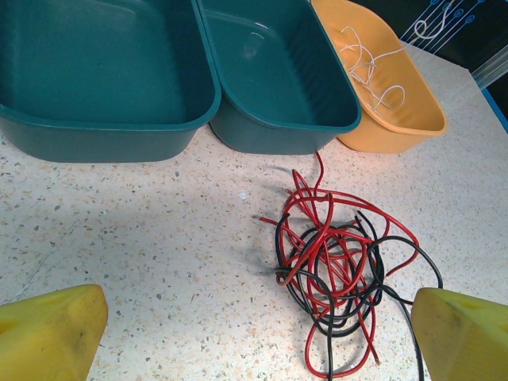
**Hooking the orange bin at pixel (x=392, y=131) and towing it leftward across the picture would take it which way, toward the centre or away from the centre?
[1] away from the centre
[2] toward the centre**
2

**Which side of the image centre is crowded by the orange bin at pixel (x=392, y=131), right or left?
[1] right
[2] left**
1

**Looking at a transparency of this image from the side where it reads correctly, is the dark teal bin at pixel (x=109, y=81) to the left or right?
[1] left
[2] right**
1

